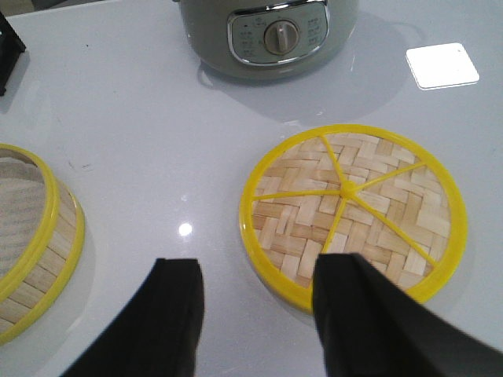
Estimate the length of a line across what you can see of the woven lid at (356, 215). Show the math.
True span ~ 21.9 cm
Opposite edges: (240, 226), (464, 206)
Span in pixels = sqrt((464 - 240)**2 + (226 - 206)**2) = 225 px
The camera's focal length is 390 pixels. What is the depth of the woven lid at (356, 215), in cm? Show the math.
Depth = focal length * true span / span in pixels = 390 * 21.9 / 225 = 38.0 cm
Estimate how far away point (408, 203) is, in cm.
37.1
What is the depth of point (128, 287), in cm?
39.3
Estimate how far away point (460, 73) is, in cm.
50.5
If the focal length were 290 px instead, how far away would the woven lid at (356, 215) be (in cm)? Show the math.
Depth = focal length * true span / span in pixels = 290 * 21.9 / 225 = 28.2 cm
